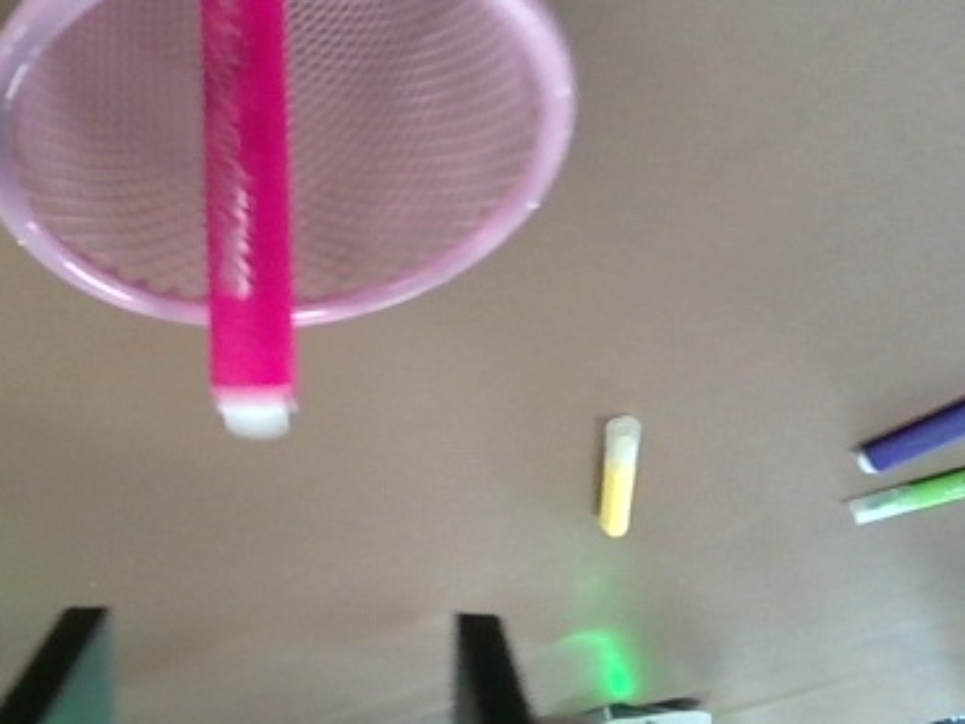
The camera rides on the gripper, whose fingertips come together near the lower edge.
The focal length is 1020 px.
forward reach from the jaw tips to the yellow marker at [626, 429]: 31.0 cm.
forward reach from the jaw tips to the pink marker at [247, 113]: 1.0 cm.
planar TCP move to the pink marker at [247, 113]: Left: 0.6 cm, up: 9.6 cm.
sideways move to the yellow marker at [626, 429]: Right: 14.2 cm.
